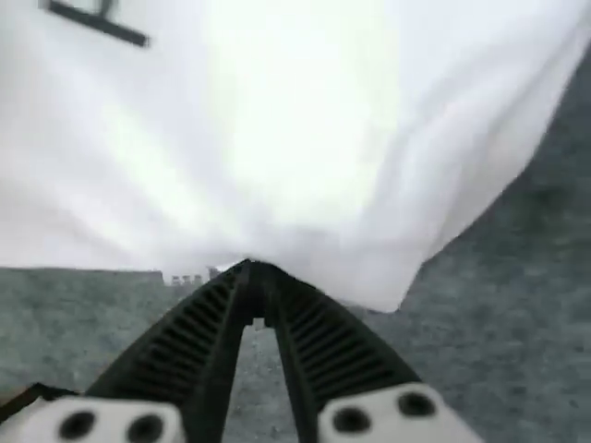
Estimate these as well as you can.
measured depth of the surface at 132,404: 8 cm
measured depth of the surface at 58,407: 8 cm
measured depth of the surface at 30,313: 17 cm
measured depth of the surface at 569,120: 10 cm
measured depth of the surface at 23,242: 14 cm
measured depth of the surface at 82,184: 13 cm
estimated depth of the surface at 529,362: 15 cm
